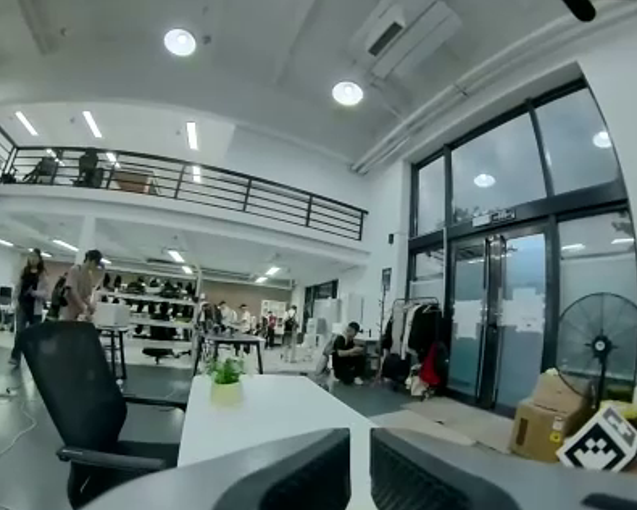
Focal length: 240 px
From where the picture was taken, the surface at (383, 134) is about 5.38 m away.
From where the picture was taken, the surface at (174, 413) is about 2.01 m away.
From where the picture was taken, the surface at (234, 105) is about 4.97 m away.
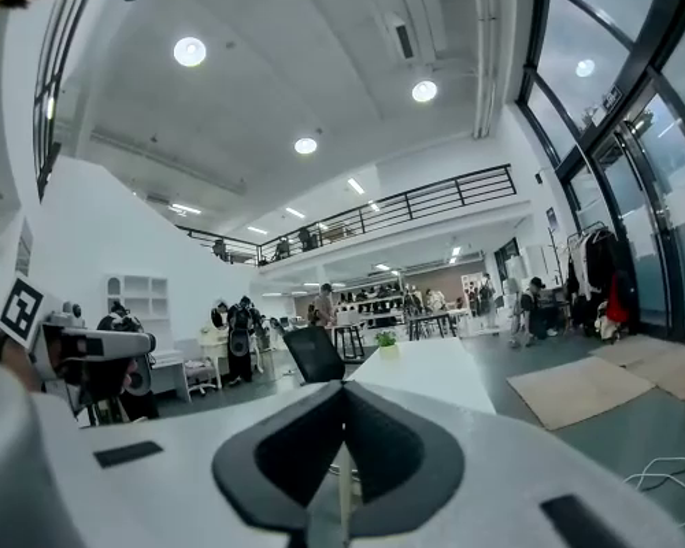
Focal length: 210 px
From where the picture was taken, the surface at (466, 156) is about 4.31 m away.
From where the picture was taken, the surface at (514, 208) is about 3.62 m away.
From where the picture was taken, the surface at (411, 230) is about 4.72 m away.
